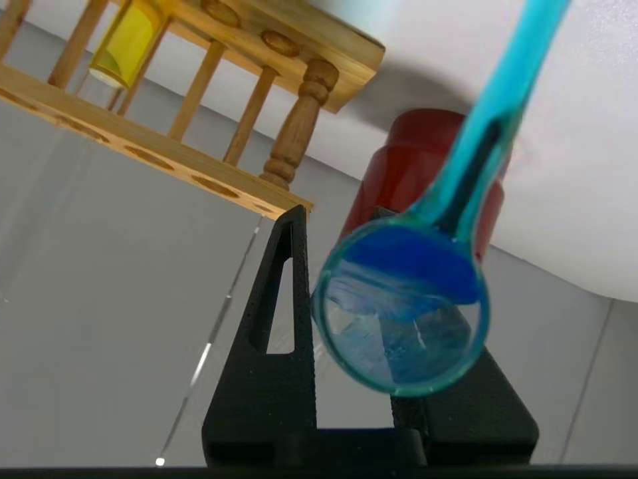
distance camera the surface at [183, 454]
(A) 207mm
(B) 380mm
(B)
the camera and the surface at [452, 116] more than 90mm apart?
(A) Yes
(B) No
(A)
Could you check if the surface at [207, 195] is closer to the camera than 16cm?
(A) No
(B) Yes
(A)
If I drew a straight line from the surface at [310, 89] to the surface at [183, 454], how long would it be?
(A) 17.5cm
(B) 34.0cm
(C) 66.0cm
(B)
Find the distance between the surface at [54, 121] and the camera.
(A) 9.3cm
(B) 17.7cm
(B)
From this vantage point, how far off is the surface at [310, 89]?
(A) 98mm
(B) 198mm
(B)
